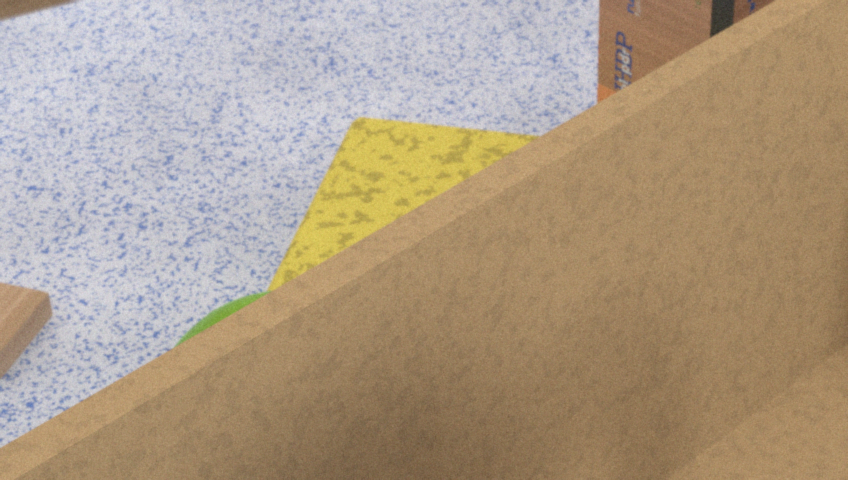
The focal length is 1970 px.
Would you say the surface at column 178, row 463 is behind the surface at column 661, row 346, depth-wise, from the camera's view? No.
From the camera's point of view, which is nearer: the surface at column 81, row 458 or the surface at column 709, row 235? It's the surface at column 81, row 458.
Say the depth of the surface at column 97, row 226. Somewhere near 597 millimetres.
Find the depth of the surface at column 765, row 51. That's 443 millimetres.
